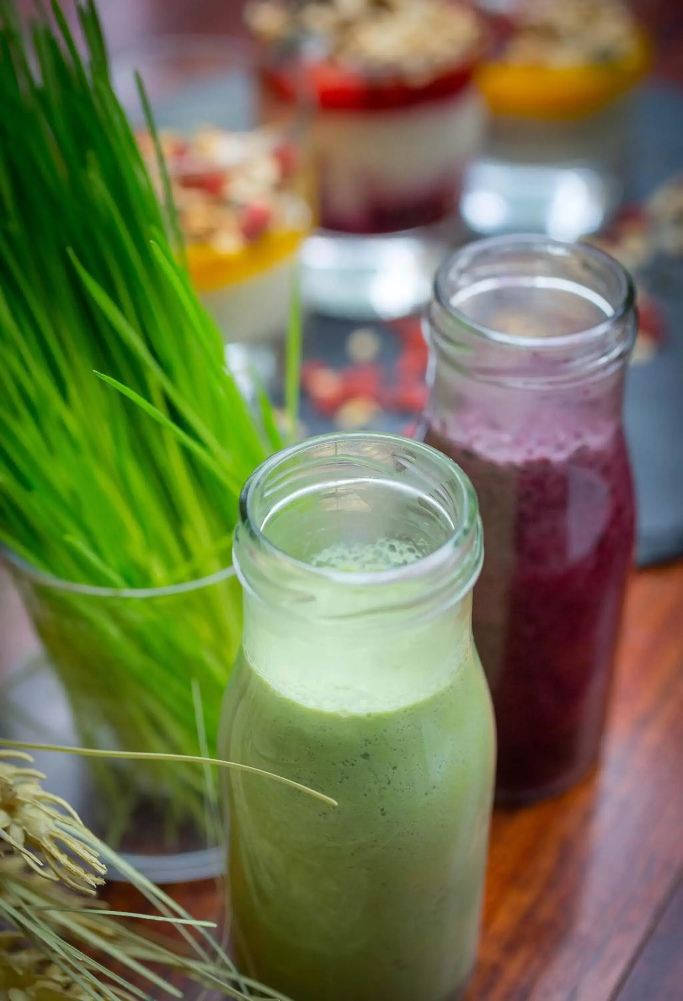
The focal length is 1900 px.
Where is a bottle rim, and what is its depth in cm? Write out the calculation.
Position in the image: (309, 578)
Opposite edges: (235, 532), (479, 526)
Size in the image = √((479 - 235)² + (532 - 526)²) = 244 px
True size ≈ 4.8 cm
Distance = focal length · true size / size in the image = 1900 · 4.8 / 244 = 37.4 cm
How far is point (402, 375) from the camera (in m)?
0.66
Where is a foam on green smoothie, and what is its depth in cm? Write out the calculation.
Position in the image: (354, 649)
Opposite edges: (246, 651), (468, 639)
Size in the image = √((468 - 246)² + (651 - 639)²) = 222 px
True size ≈ 4.5 cm
Distance = focal length · true size / size in the image = 1900 · 4.5 / 222 = 38.5 cm
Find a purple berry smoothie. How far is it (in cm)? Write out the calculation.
Position in the image: (548, 587)
Opposite edges: (539, 418), (551, 791)
Size in the image = √((551 - 539)² + (791 - 418)²) = 373 px
True size ≈ 9.0 cm
Distance = focal length · true size / size in the image = 1900 · 9.0 / 373 = 45.8 cm
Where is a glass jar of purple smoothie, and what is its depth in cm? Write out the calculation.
Position in the image: (541, 484)
Opposite edges: (525, 236), (553, 793)
Size in the image = √((553 - 525)² + (793 - 236)²) = 558 px
True size ≈ 13.4 cm
Distance = focal length · true size / size in the image = 1900 · 13.4 / 558 = 45.6 cm
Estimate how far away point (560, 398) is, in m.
0.44
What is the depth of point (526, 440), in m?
0.45
